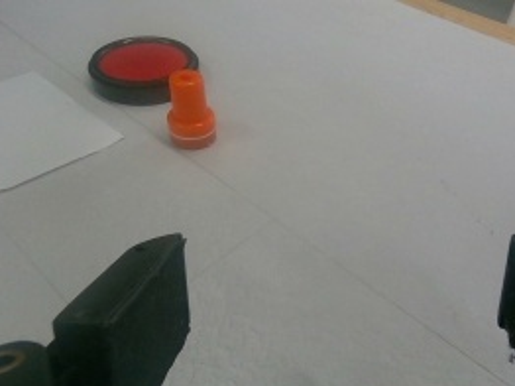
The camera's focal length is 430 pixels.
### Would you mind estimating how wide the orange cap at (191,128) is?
The width of the orange cap at (191,128) is 1.9 cm.

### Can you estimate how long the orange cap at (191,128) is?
From one end to the other, the orange cap at (191,128) is roughly 4.1 cm.

